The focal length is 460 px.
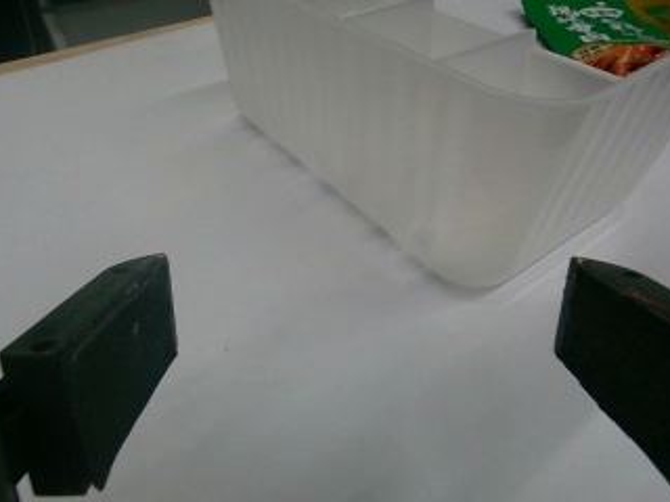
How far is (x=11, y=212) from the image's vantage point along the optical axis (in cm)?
23.6

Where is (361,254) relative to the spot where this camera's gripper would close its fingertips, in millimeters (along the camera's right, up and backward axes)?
(6, 6, -104)

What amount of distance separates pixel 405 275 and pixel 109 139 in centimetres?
21.1

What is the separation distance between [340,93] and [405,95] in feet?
0.14

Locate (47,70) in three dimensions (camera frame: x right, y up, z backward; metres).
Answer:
(-0.235, 0.148, -0.363)

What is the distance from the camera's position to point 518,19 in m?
0.45

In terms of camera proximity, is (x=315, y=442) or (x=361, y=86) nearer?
(x=315, y=442)

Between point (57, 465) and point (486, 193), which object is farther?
point (486, 193)

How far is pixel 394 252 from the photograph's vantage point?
0.22 meters

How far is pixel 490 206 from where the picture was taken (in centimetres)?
16.2

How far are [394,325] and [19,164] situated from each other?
0.24 meters

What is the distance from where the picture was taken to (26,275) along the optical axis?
205 millimetres

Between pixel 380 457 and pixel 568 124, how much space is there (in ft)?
0.39

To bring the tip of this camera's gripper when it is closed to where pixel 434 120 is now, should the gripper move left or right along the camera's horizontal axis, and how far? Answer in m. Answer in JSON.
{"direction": "right", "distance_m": 0.028}

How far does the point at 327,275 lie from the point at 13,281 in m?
0.14

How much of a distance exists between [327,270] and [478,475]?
102 mm

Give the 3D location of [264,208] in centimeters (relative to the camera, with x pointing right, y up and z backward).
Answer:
(-3.7, 2.3, -24.1)

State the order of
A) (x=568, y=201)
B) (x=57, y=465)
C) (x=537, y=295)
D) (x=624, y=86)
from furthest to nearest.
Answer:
1. (x=537, y=295)
2. (x=568, y=201)
3. (x=624, y=86)
4. (x=57, y=465)

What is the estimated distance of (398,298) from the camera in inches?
7.80

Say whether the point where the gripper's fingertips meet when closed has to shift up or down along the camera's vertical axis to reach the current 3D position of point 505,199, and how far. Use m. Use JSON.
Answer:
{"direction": "up", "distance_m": 0.025}

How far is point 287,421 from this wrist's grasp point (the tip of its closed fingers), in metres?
0.07

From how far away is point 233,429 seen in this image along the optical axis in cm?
15.6

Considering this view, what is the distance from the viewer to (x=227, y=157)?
27.4 cm

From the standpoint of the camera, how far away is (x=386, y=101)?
6.83 inches

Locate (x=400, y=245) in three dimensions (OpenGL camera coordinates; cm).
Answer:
(3.2, 0.3, -22.0)

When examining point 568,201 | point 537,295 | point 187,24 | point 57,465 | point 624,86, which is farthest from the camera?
point 187,24

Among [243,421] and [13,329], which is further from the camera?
[13,329]
